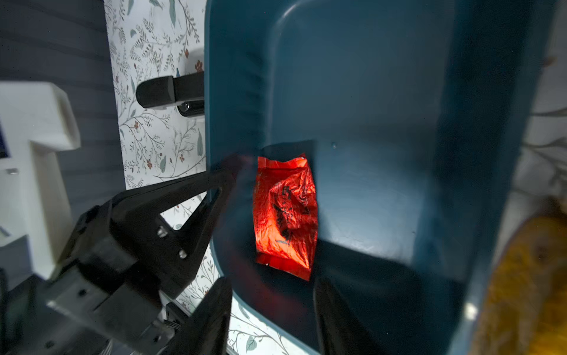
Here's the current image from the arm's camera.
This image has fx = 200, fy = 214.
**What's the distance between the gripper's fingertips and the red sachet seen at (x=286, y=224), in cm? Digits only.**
7.6

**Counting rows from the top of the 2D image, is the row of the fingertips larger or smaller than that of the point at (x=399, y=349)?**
smaller

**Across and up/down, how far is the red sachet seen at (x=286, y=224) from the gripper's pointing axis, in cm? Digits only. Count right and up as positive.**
[0.8, -2.4]

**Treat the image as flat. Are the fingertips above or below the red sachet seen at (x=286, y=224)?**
below

